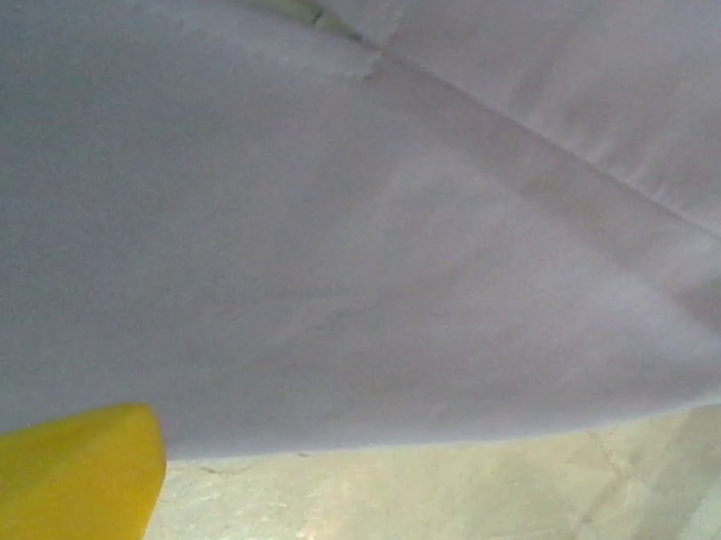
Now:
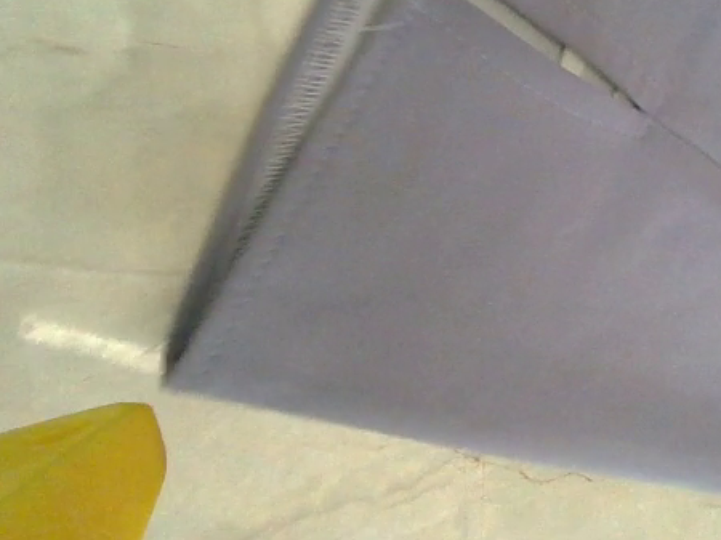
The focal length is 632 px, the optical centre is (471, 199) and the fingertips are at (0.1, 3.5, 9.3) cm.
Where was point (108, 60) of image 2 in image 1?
out of view
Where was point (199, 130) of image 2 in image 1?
out of view
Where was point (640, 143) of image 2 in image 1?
[364, 85]
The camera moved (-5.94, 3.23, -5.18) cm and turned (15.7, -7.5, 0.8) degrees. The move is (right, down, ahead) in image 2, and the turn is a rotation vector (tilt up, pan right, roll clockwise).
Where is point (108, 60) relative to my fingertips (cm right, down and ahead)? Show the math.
Match in image 1: out of view, so can't triangulate
Depth by eye ≈ 13.7 cm
Right of the camera ≈ -8.0 cm
Down from the camera ≈ -3.1 cm
From the fingertips = (right, down, depth) − fingertips = (-8.0, -3.1, 13.7) − (0.1, 3.5, 9.3) = (-8.1, -6.6, 4.4) cm
Between the fingers? no
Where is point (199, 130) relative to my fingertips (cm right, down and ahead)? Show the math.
Match in image 1: out of view, so can't triangulate
Depth by eye ≈ 14.8 cm
Right of the camera = (x − centre x) × depth ÷ focal length = (199 − 471) × 14.8 ÷ 632 = -6.4 cm
Down from the camera = (y − centre y) × depth ÷ focal length = (130 − 199) × 14.8 ÷ 632 = -1.6 cm
From the fingertips = (right, down, depth) − fingertips = (-6.4, -1.6, 14.8) − (0.1, 3.5, 9.3) = (-6.5, -5.1, 5.5) cm
Between the fingers? no
